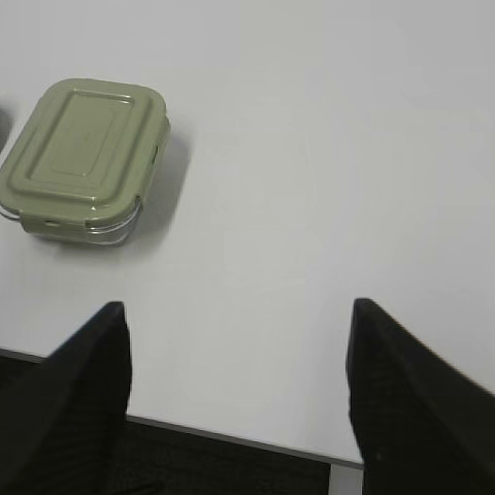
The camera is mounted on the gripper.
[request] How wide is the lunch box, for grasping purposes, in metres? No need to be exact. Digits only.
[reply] 0.11
